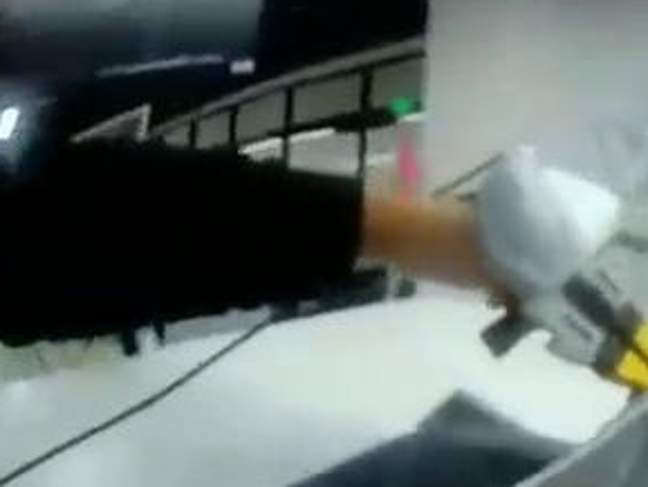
For the spot at pixel [332, 135] and the black sleeve at [81, 239], which is farther from the camera? Reply in plain English. -> The spot at pixel [332, 135], I'd say.
Work out how far the spot at pixel [624, 39] is from the camera's viewpoint. Reply in plain English. -> I'd estimate 2.23 m.
Work out how far the spot at pixel [447, 135] is from the camera's viewpoint. Reply in plain English. -> It's 2.96 m away.
Depth check: which is nearer the camera, the spot at pixel [613, 167] or the spot at pixel [324, 81]? Reply in plain English. -> That would be the spot at pixel [613, 167].
what depth is the spot at pixel [431, 187] at
Reply in plain English. -> Roughly 3.05 m from the viewpoint.
How far does the black sleeve at [81, 239] sit from the spot at pixel [324, 81]? Reply in plain English. -> The distance is about 4.46 m.
